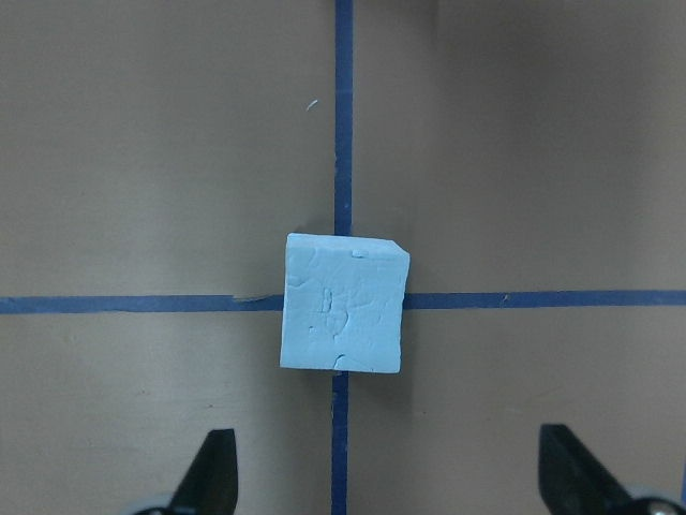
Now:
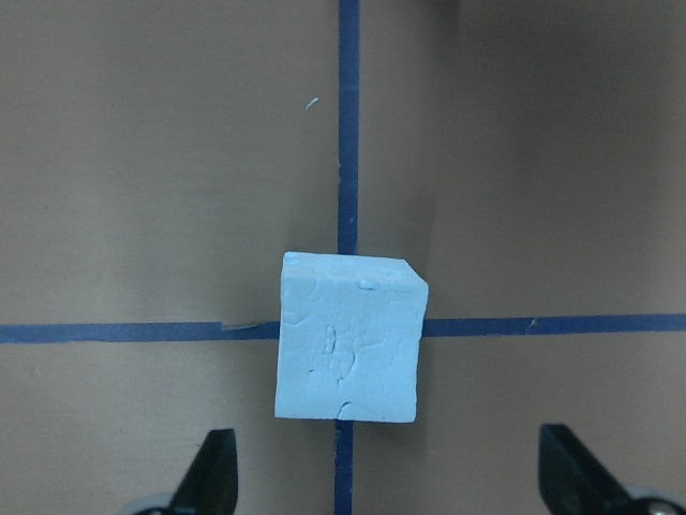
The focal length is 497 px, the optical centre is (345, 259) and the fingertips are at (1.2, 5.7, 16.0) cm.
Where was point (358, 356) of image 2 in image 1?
[350, 315]
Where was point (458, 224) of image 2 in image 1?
[439, 210]
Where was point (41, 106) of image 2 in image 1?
[81, 106]
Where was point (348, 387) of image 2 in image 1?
[342, 342]
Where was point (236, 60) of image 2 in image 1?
[247, 67]
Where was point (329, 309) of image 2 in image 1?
[326, 274]
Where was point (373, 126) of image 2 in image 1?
[365, 124]
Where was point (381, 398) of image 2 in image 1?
[370, 351]
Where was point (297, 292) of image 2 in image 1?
[299, 259]
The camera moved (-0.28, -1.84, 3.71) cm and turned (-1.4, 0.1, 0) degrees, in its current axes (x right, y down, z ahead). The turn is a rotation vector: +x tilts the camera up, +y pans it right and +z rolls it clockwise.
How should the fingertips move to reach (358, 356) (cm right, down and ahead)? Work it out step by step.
Same point in image 1: (350, 315)
Lens distortion: small
With the camera's turn undone = (350, 315) rotated by (1.4, -0.1, 0) degrees = (349, 303)
Parallax in y = 303 − 356 = -53 px
Pixels from centre = 303 − 259 = 44 px
Depth = (focal length × move down − pixels from centre × move ahead) / parallax = (497 × (-1.84) − 44 × 3.71) / (-53) = (-914.48 − 163.24) / (-53) = -1077.72 / (-53) = 20.3 cm
Right of the camera = (x − centre x) × depth / focal length = (358 − 345) × 20.3 / 497 = 0.5 cm
Down from the camera = (y − centre y) × depth / focal length = (356 − 259) × 20.3 / 497 = 4.0 cm
From the fingertips = (right, down, depth) − fingertips = (0.5, 4.0, 20.3) − (1.2, 5.7, 16.0) = (-0.7, -1.7, 4.3) cm
Is that point where the fingertips would close? no
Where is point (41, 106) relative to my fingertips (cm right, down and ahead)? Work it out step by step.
Same point in image 1: (81, 106)
Lens distortion: small
With the camera's turn undone = (81, 106) rotated by (1.4, -0.1, 0) degrees = (78, 92)
Parallax in x = 78 − 41 = 37 px
Pixels from centre = 78 − 345 = -267 px
Depth = (focal length × move right − pixels from centre × move ahead) / parallax = (497 × (-0.28) − (-267) × 3.71) / 37 = (-139.16 − (-990.57)) / 37 = 851.41 / 37 = 23.0 cm
Right of the camera = (x − centre x) × depth / focal length = (41 − 345) × 23.0 / 497 = -14.1 cm
Down from the camera = (y − centre y) × depth / focal length = (106 − 259) × 23.0 / 497 = -7.1 cm
From the fingertips = (right, down, depth) − fingertips = (-14.1, -7.1, 23.0) − (1.2, 5.7, 16.0) = (-15.3, -12.8, 7.0) cm
Is that point where the fingertips would close? no
